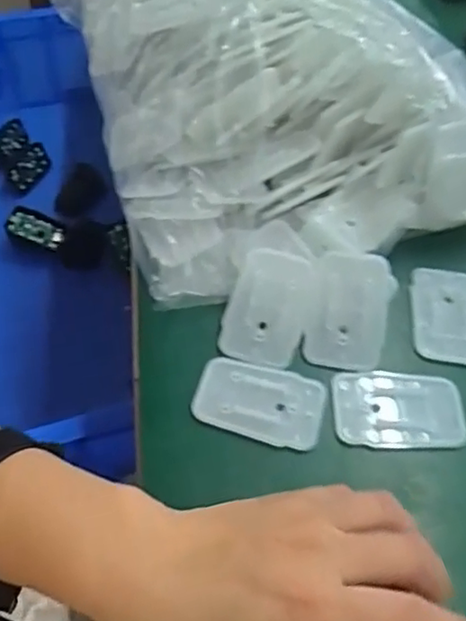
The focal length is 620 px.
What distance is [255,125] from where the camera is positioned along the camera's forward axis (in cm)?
38.3

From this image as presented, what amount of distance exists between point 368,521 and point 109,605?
0.359 ft

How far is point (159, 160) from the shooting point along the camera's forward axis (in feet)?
1.355

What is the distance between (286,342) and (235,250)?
66mm

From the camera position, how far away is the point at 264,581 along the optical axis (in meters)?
0.233

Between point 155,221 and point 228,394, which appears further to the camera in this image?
point 155,221

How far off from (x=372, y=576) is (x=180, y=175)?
274 mm

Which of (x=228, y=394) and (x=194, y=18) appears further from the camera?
(x=194, y=18)

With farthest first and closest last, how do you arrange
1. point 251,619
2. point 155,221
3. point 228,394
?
point 155,221 > point 228,394 > point 251,619

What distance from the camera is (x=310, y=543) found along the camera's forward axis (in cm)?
24.9

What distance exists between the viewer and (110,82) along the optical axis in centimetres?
45.4

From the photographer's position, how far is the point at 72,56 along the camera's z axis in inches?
32.40

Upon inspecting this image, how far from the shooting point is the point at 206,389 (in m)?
0.350

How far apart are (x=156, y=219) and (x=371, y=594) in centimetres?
24.7

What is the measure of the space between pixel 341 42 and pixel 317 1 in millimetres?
55

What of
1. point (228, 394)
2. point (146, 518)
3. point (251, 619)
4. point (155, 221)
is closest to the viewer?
point (251, 619)

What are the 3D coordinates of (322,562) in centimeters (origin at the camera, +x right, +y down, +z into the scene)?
(3.5, 9.8, 24.5)

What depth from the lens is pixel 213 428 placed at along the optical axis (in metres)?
0.339

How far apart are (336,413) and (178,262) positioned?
5.09 inches

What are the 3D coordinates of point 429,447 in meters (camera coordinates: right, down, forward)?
(0.104, 0.072, 0.333)

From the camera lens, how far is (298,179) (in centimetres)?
38.6

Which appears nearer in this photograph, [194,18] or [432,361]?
[432,361]

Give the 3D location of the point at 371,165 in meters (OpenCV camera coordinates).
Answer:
(0.087, -0.091, 0.387)
